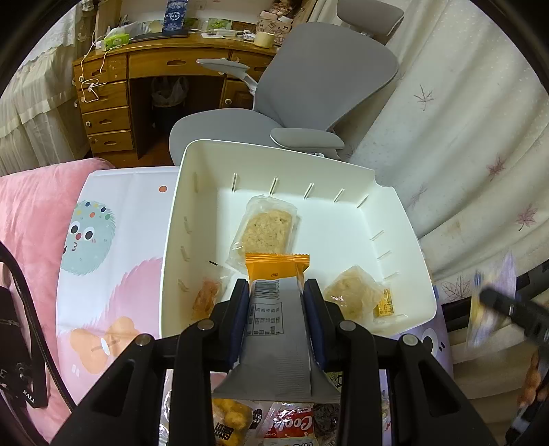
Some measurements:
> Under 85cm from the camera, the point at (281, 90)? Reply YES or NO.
YES
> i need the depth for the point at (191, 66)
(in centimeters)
It's about 68.0cm away.
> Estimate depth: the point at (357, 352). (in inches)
Maybe 2.4in.
